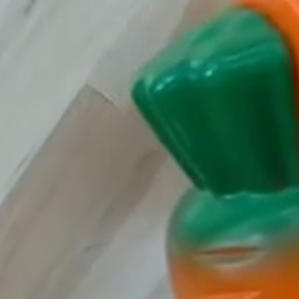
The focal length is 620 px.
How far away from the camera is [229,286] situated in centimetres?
7.7

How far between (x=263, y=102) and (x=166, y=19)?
3.5cm

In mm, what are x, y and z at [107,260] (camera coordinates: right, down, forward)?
(-8, 21, 119)

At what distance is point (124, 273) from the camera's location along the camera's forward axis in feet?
0.390

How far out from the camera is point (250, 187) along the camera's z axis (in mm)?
78

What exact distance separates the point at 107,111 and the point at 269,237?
45 millimetres

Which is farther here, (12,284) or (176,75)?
(12,284)

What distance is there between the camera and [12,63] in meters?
0.112

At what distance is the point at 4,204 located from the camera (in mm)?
121

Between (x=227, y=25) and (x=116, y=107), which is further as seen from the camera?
(x=116, y=107)

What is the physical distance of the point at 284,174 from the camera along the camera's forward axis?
0.247ft

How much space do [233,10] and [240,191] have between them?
2.3cm

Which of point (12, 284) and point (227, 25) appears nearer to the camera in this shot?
point (227, 25)

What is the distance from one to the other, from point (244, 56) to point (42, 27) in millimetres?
48

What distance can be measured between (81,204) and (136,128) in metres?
0.019

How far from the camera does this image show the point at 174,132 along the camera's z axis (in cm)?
7.9

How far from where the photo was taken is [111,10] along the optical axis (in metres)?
0.105

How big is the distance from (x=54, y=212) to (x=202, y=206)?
0.045m

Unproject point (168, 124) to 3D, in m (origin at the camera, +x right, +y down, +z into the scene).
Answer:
(0.003, -0.003, 0.079)

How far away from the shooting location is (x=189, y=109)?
7.6cm

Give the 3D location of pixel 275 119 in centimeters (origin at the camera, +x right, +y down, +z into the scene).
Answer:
(1.5, -0.4, 7.3)
